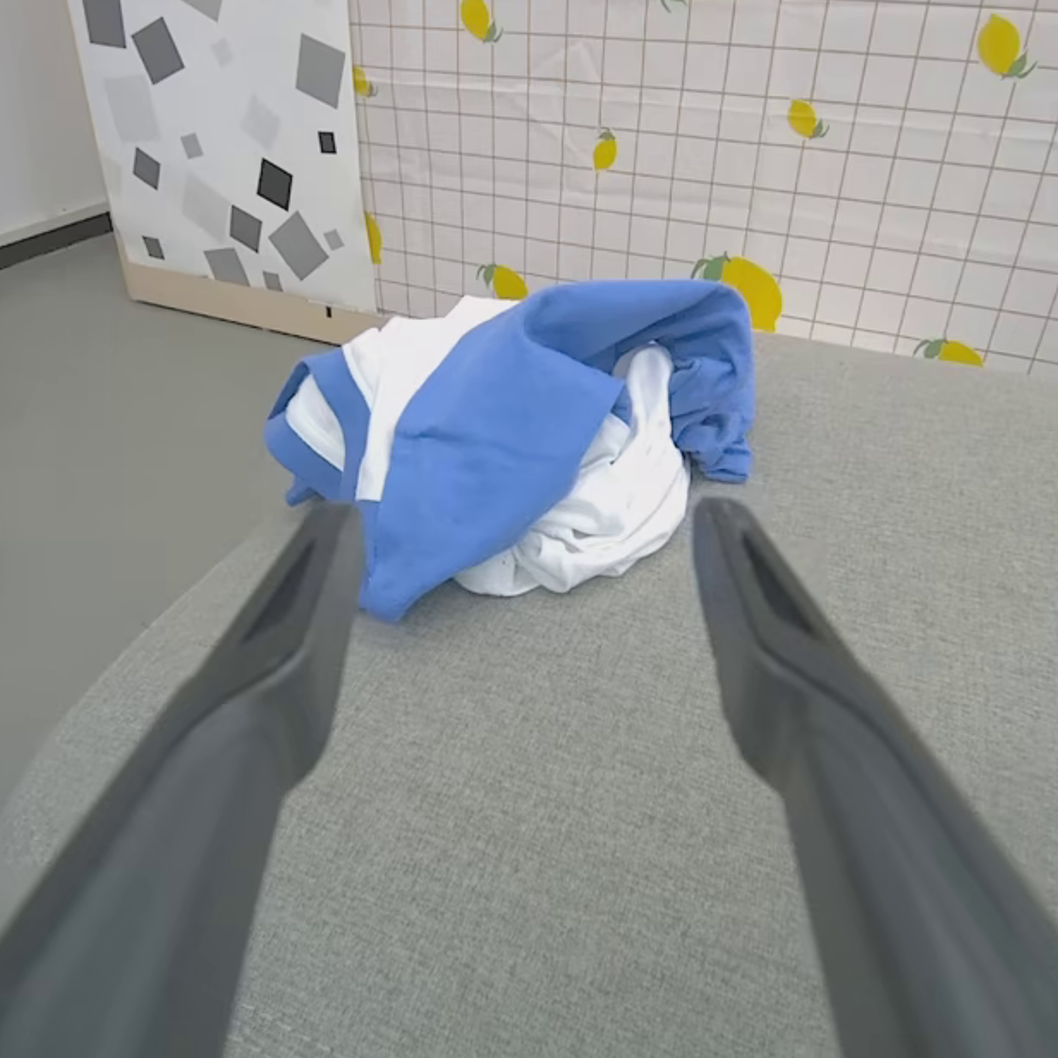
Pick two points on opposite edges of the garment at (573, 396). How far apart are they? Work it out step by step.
Real size ≈ 19.8 cm
Edges: (325, 497), (747, 326)
Size in pixels = √((747 − 325)² + (497 − 326)²) = 455 px
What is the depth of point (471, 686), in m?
0.307
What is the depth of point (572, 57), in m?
1.014
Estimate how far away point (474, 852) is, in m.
0.259
